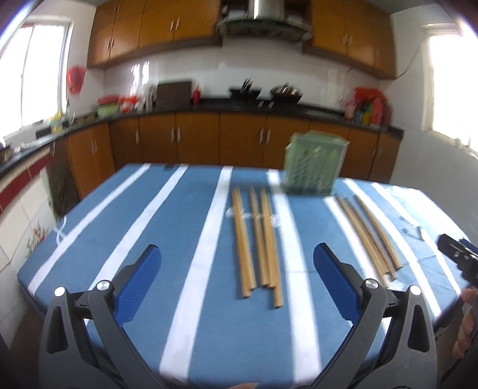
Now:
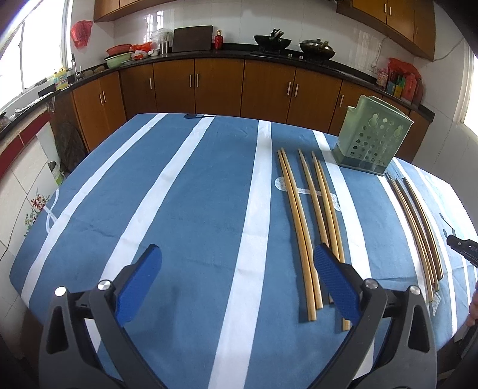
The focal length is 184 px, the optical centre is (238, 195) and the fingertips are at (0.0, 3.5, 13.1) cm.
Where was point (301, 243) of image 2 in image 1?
[239, 248]
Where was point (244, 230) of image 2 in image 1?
[199, 241]
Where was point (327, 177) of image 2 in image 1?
[272, 204]
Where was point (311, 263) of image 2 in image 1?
[246, 260]
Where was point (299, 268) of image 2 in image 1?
[237, 264]
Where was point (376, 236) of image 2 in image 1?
[312, 242]
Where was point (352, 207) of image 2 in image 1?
[292, 223]
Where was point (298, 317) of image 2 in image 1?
[235, 295]
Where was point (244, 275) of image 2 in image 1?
[197, 267]
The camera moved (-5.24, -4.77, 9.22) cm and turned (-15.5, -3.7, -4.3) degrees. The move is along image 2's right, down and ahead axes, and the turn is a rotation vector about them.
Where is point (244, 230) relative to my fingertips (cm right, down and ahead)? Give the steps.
Same point in image 1: (199, 241)
Lens distortion: small
Corrected for the turn = (199, 241) rotated by (15.5, 3.7, 4.3) degrees = (211, 188)
Shift in y = 188 - 230 = -42 px
Pixels from centre = 188 - 195 = -7 px
Depth = (focal length · move down - pixels from centre · move ahead) / shift = (184 · (-4.77) - (-7) · 9.22) / (-42) = (-877.68 - (-64.54)) / (-42) = -813.14 / (-42) = 19.4 cm
Right of the camera = (x - centre x) · depth / focal length = (244 - 238) · 19.4 / 184 = 0.6 cm
Down from the camera = (y - centre y) · depth / focal length = (230 - 195) · 19.4 / 184 = 3.7 cm
Offset = (right, down, depth) - fingertips = (0.6, 3.7, 19.4) - (0.0, 3.5, 13.1) = (0.6, 0.2, 6.3) cm
If I closed now, would that point be between the fingertips? no
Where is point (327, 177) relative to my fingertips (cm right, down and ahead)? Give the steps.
Same point in image 1: (272, 204)
Lens distortion: too large to triangulate
Depth ≈ 28.6 cm
Right of the camera ≈ 15.2 cm
Down from the camera ≈ -3.0 cm
Offset = (right, down, depth) - fingertips = (15.2, -3.0, 28.6) - (0.0, 3.5, 13.1) = (15.2, -6.5, 15.5) cm
If I closed now, would that point be between the fingertips? no
